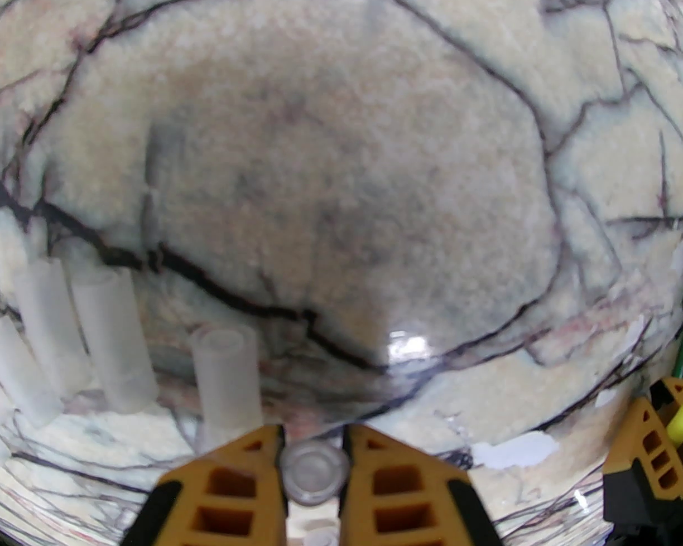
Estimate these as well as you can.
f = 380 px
The spot at pixel column 513, row 506 vs the spot at pixel column 571, row 155, which is nearer the lens?
the spot at pixel column 571, row 155
What distance is the spot at pixel column 471, row 386 from the camera at (m)? No need to be exact.
0.10 m
How far away does the spot at pixel column 463, row 66 sit from the point where this was shot (m)? No need to be exact.
0.07 m
For the spot at pixel column 54, row 393 and the spot at pixel column 45, row 62, how much farther from the camera is the first (m)? No need to be exact.
0.03 m
What is the depth value of the spot at pixel column 402, row 386 (m)? No need to be exact.
0.10 m
Please estimate how far the spot at pixel column 463, row 66 lies from the spot at pixel column 45, row 62. Report lengths in m. No need to be exact.
0.10 m
